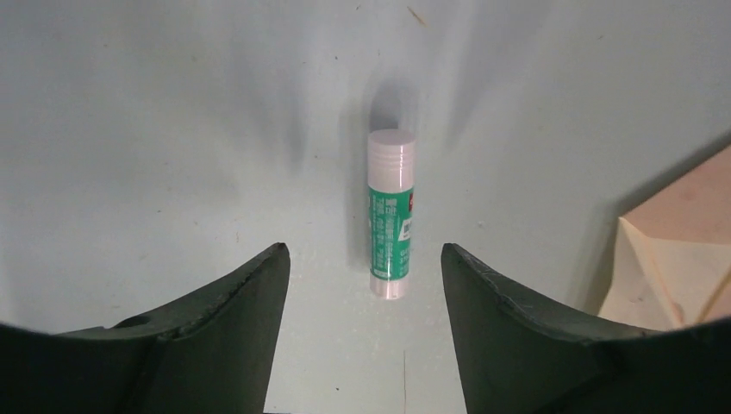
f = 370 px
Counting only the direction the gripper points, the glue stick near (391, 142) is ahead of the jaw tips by 3 cm.
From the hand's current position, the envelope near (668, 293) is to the right.
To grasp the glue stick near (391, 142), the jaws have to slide right.
